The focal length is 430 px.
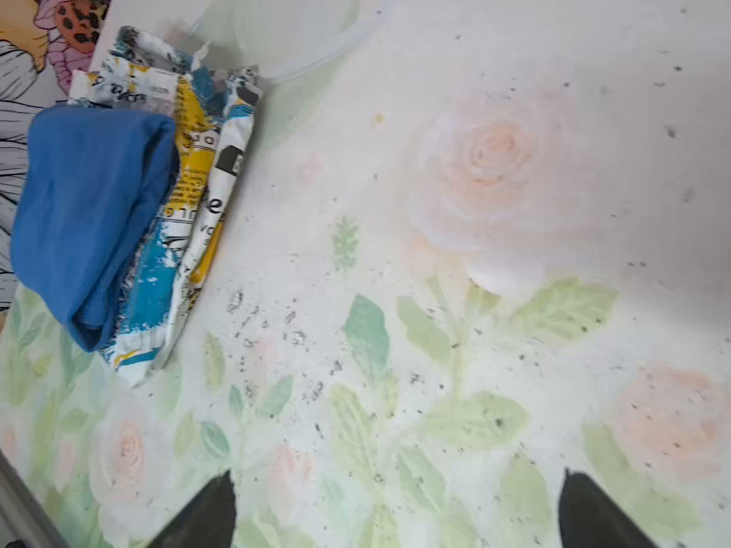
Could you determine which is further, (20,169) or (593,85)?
(20,169)

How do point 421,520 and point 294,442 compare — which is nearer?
point 421,520

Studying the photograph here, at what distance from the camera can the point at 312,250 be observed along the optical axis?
30.7 centimetres

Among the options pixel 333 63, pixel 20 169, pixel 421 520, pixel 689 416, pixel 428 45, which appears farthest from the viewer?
pixel 20 169

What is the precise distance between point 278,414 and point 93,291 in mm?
169

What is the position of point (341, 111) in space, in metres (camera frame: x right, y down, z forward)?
(-0.017, -0.110, 0.311)

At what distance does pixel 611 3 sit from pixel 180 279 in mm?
331

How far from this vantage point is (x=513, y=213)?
9.08 inches

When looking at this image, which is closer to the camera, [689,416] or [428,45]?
[689,416]

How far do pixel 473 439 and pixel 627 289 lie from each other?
105 millimetres

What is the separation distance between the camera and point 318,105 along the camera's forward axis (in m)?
0.324

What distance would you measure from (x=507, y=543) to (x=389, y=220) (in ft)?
0.576

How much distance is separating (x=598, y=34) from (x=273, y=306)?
259 millimetres

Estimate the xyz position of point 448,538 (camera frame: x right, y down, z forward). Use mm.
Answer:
(44, 128, 229)

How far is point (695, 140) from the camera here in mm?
187

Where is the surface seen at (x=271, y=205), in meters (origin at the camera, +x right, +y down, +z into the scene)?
(-0.071, -0.050, 0.337)

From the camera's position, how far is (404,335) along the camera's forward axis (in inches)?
10.17

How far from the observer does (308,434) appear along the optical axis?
0.287 m

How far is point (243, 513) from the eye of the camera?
309mm

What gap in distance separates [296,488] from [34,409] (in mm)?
357

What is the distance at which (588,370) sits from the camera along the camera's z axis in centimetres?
20.1

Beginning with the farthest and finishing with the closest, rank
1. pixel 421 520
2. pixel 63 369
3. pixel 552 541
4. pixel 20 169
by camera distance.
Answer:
1. pixel 20 169
2. pixel 63 369
3. pixel 421 520
4. pixel 552 541

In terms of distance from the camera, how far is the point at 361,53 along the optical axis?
0.308 meters
